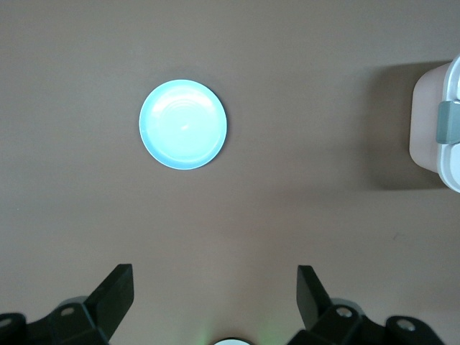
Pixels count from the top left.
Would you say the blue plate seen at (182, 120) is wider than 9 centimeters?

Yes

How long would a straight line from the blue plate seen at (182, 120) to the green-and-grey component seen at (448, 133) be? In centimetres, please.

46.6 centimeters

